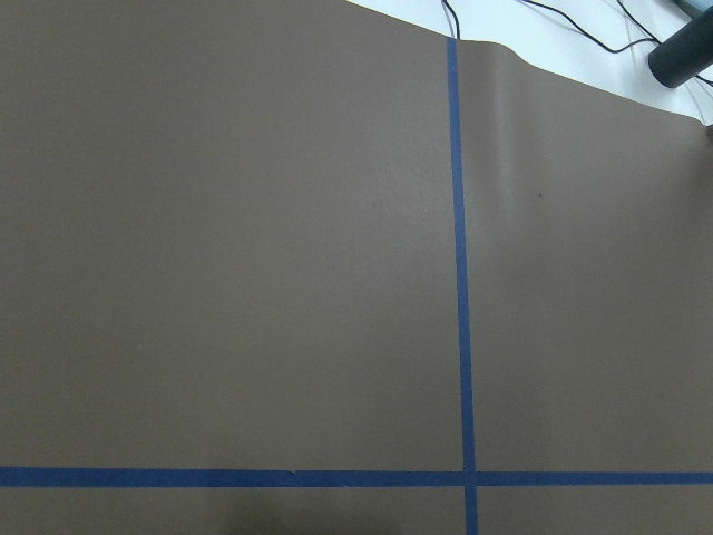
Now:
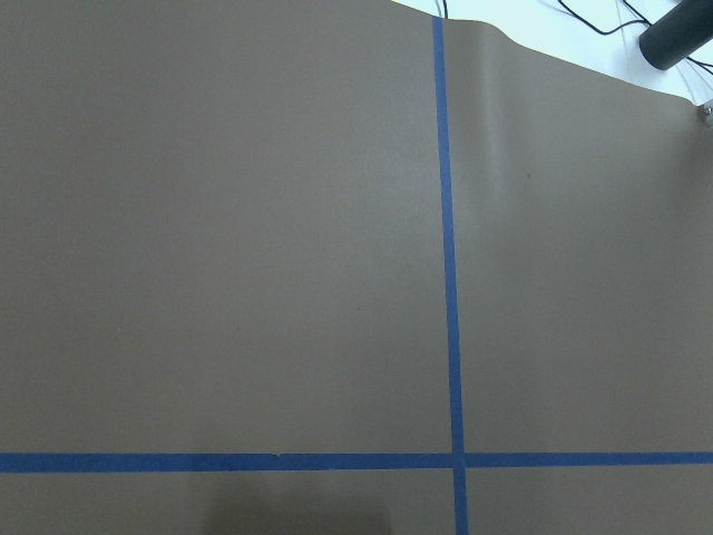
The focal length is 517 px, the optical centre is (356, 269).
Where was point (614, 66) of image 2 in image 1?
[623, 84]
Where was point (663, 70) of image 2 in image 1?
[672, 88]
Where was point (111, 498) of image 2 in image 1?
[131, 513]
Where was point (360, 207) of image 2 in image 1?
[375, 226]
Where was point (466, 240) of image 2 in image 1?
[478, 258]
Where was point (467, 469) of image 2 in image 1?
[478, 488]
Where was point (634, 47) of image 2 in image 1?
[643, 65]
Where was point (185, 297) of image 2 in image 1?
[204, 314]
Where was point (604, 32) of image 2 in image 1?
[613, 50]
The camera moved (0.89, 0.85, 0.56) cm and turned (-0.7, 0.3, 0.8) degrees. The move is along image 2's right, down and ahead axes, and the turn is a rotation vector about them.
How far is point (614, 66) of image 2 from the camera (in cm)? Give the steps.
In image 1: (623, 84)
Lens distortion: small
With the camera's turn undone = (623, 84) rotated by (0.7, -0.3, -0.8) degrees = (618, 74)
Disparity in y = 74 - 66 = 8 px, too small to triangulate
Depth by eye ~ 76.5 cm
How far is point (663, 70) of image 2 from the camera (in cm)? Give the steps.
In image 1: (672, 88)
Lens distortion: small
With the camera's turn undone = (672, 88) rotated by (0.7, -0.3, -0.8) degrees = (667, 77)
Disparity in y = 77 - 70 = 7 px, too small to triangulate
Depth by eye ~ 81.3 cm
